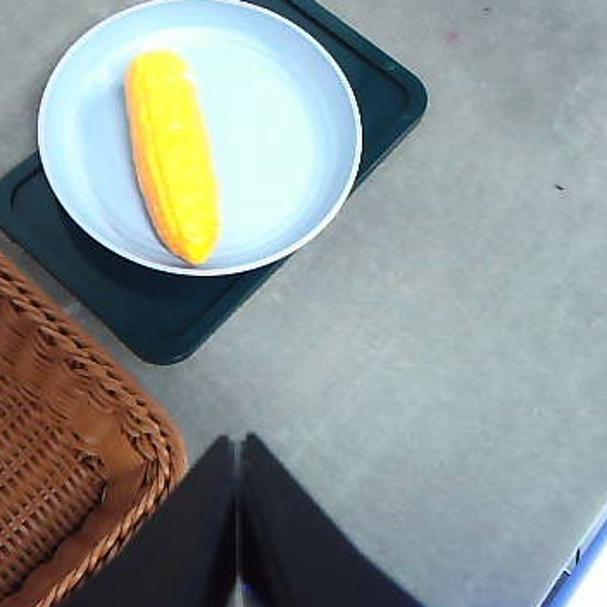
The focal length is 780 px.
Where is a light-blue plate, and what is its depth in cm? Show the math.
Position in the image: (281, 112)
Edge pixels: (38, 136), (361, 136)
Apparent size = 361 - 38 = 323 px
True size ≈ 20.4 cm
Depth = focal length * true size / apparent size = 780 * 20.4 / 323 = 49.3 cm
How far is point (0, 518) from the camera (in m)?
0.410
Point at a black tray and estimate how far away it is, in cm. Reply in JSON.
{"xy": [162, 314], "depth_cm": 46.8}
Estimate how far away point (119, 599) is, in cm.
7.7
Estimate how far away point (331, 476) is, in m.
0.439
